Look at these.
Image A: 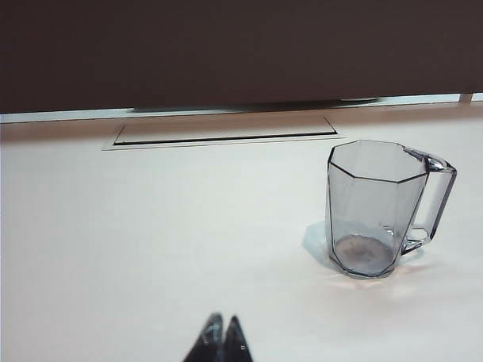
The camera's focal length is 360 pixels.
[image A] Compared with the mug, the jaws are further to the left in the image.
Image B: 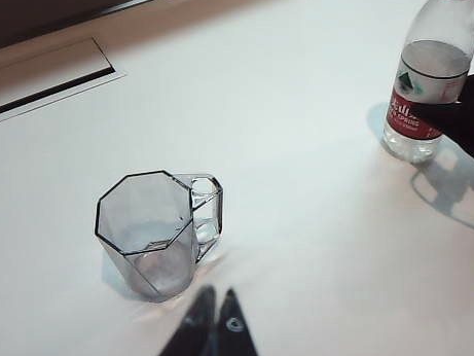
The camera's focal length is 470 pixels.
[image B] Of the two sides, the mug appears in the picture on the left.
